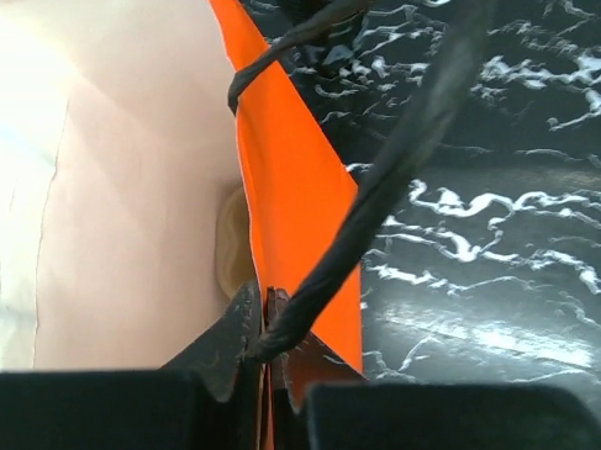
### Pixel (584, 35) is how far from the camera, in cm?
Somewhere near 46.9 cm.

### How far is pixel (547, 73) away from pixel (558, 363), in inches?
About 10.4 in, straight-line.

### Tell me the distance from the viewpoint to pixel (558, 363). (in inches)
Estimated at 15.7 in.

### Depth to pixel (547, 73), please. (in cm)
That's 46.3 cm.

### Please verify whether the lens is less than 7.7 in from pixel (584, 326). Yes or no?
no

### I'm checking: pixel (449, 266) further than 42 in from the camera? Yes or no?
no

